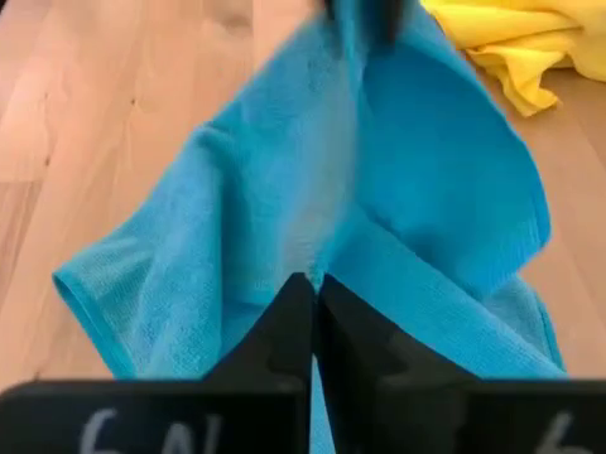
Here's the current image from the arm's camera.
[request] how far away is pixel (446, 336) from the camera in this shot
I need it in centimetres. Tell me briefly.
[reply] Pixel (446, 336) sits 18.8 cm from the camera.
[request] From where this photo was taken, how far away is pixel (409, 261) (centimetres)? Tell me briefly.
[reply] In camera coordinates, pixel (409, 261) has a depth of 19.8 cm.
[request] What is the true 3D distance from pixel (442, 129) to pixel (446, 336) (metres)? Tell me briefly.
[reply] The real-world distance between pixel (442, 129) and pixel (446, 336) is approximately 0.091 m.
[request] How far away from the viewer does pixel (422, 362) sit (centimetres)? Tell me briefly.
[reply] The depth of pixel (422, 362) is 6.3 cm.
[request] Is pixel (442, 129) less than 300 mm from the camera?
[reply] Yep.
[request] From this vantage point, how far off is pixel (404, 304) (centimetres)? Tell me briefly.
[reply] Pixel (404, 304) is at a depth of 19.3 cm.
